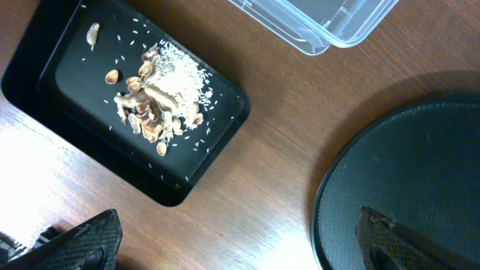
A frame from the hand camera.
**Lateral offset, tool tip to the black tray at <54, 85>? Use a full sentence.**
The arm's lateral step to align the jaws with the black tray at <54, 85> is 25.9 centimeters left.

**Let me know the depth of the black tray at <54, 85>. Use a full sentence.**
Looking through the camera, the black tray at <54, 85> is about 33.5 centimeters away.

